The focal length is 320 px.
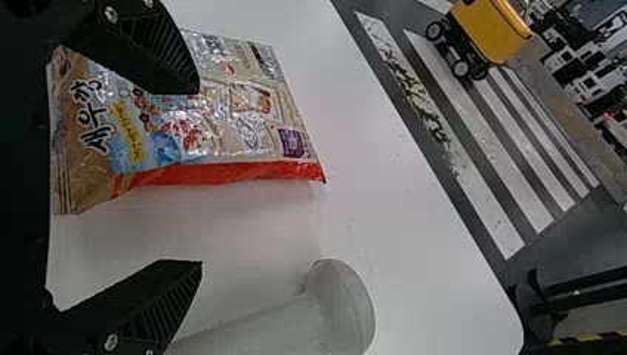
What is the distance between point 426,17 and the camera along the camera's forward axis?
3991mm

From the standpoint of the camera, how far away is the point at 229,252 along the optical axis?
0.820 ft

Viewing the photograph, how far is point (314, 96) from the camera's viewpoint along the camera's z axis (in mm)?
423

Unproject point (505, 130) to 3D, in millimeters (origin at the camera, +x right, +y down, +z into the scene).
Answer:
(1978, -481, 3387)

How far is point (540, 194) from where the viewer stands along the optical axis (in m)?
3.002

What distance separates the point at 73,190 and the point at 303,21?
43.5 centimetres

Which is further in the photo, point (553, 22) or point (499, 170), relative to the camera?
point (553, 22)

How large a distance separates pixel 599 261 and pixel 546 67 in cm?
583.8

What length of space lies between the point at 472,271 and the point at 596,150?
6888 millimetres

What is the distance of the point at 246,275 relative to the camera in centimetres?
24.8

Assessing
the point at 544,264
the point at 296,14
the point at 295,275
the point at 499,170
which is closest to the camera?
the point at 295,275

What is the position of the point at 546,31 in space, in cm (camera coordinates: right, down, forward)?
(509.2, -323.1, 711.3)

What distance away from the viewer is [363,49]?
2435mm

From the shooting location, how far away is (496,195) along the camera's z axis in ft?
7.988

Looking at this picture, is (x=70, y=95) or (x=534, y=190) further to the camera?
(x=534, y=190)

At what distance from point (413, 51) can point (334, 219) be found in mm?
3129

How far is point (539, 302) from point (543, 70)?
6.461 metres

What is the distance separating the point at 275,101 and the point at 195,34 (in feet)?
0.298

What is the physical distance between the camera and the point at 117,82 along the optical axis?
204 mm

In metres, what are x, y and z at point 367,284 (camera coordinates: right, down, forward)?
(0.047, 0.106, 0.311)

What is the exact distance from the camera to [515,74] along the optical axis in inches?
207.53

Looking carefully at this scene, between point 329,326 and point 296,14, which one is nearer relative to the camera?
point 329,326

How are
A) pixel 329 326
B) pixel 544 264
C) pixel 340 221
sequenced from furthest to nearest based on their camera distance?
pixel 544 264 > pixel 340 221 > pixel 329 326
